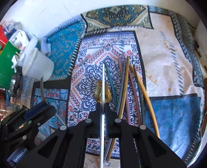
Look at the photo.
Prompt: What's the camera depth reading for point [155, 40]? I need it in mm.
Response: 157mm

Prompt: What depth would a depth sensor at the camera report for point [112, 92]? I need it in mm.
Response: 155mm

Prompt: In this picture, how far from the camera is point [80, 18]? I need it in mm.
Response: 214mm

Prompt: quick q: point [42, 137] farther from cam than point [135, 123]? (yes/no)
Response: yes

